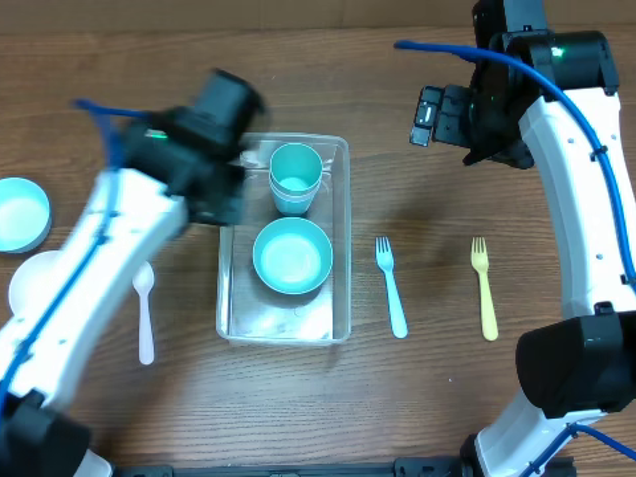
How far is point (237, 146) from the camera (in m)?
0.57
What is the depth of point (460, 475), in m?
0.71
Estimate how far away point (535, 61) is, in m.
0.49
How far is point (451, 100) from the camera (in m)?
0.68
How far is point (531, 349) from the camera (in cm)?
50.6
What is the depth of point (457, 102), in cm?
67.5
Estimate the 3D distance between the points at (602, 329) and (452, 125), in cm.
31.2
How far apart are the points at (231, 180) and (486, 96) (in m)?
0.27
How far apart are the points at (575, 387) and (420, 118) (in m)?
0.34
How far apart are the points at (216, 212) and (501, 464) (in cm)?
40.4
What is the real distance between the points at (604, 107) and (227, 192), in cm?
36.1
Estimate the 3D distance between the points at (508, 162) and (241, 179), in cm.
30.4
